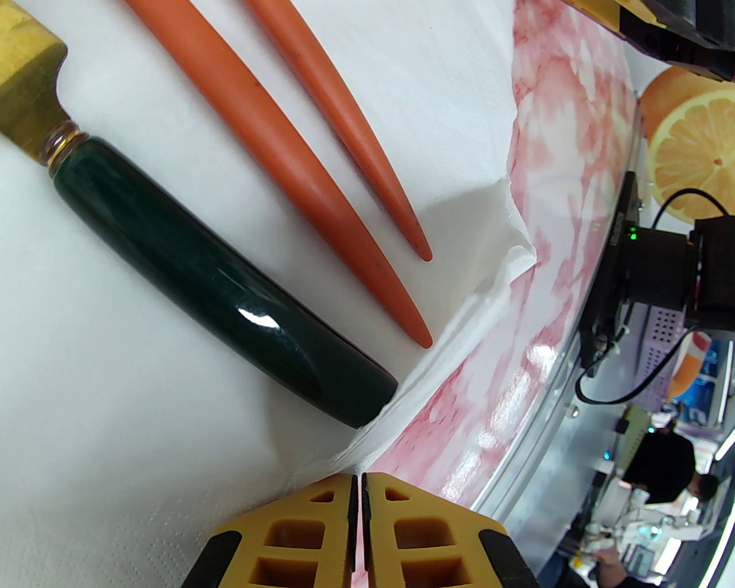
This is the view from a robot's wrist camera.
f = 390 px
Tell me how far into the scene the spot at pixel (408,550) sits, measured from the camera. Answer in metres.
Looks like 0.057 metres.
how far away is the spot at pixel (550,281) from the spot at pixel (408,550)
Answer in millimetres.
Close to 141 millimetres.
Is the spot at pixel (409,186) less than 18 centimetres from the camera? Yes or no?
yes
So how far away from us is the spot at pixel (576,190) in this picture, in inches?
Somewhere near 6.8 inches.
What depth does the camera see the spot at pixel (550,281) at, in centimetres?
16.2 centimetres from the camera.
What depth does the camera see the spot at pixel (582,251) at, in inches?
Somewhere near 7.6 inches.
